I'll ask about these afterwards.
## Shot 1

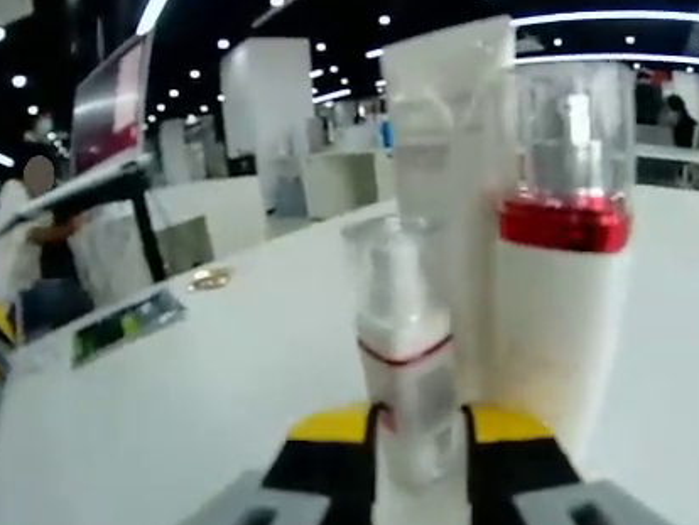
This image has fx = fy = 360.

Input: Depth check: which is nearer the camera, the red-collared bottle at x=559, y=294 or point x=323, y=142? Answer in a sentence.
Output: The red-collared bottle at x=559, y=294 is closer.
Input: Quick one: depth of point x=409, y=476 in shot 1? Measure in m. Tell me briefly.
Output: 0.130 metres.
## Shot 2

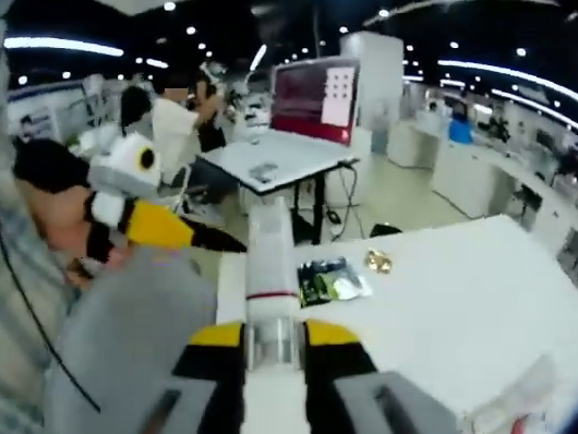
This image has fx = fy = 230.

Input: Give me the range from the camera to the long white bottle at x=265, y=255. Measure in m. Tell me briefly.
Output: Close to 0.121 metres.
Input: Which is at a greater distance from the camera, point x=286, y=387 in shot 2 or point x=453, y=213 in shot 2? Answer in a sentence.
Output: Point x=453, y=213 in shot 2 lies farther out.
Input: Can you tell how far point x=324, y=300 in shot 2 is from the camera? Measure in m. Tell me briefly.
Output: About 0.381 metres from the camera.
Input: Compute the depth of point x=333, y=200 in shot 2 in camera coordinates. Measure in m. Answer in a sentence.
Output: I'd estimate 2.135 metres.
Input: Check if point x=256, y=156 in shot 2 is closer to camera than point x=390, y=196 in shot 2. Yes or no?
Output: Yes
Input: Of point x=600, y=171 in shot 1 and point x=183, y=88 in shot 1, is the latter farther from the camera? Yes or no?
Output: Yes
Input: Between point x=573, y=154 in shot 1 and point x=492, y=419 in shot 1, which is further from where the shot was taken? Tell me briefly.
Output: Looks like point x=492, y=419 in shot 1.
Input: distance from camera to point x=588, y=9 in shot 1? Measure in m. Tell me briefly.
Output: Looks like 2.953 metres.
